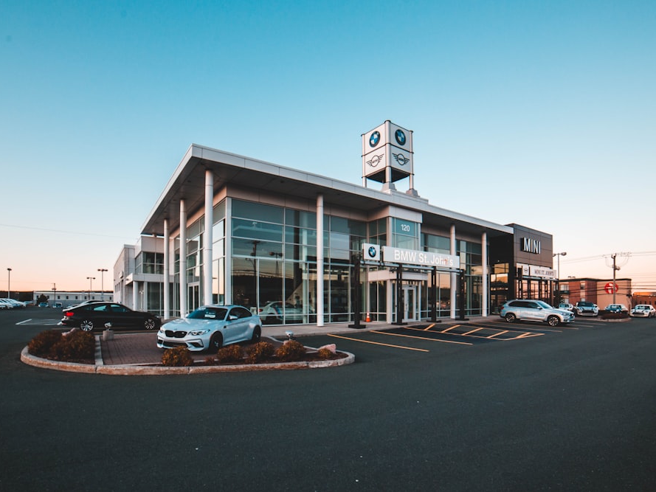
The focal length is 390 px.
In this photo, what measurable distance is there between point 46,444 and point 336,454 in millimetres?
3571

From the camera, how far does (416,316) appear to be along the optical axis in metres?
26.4

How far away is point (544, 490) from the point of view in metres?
3.77

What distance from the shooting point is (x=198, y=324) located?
1213cm

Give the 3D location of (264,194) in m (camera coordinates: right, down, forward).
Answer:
(-3.48, -2.86, 21.85)

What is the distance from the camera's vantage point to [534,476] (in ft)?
13.4

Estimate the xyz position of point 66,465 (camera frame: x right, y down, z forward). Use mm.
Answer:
(-2820, 2370, 4349)

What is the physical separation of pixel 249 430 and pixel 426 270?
22.7 meters

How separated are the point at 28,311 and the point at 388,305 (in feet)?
148

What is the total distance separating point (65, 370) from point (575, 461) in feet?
34.5

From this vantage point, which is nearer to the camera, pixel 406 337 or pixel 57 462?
pixel 57 462

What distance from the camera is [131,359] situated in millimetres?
10836

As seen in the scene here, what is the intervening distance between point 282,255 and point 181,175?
6685 millimetres

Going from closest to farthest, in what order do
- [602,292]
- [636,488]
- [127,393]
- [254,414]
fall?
[636,488], [254,414], [127,393], [602,292]

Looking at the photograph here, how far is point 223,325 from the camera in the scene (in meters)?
12.7

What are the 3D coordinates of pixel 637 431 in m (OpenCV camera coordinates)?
(4.48, 2.68, 5.54)

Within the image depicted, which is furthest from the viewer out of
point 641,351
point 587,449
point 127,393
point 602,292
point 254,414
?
point 602,292

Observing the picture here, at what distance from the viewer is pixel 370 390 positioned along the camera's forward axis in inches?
315

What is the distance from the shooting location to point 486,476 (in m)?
4.06

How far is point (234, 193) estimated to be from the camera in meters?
20.8

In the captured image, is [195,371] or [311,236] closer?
[195,371]

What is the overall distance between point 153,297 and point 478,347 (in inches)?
1235

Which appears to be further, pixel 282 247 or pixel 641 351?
pixel 282 247
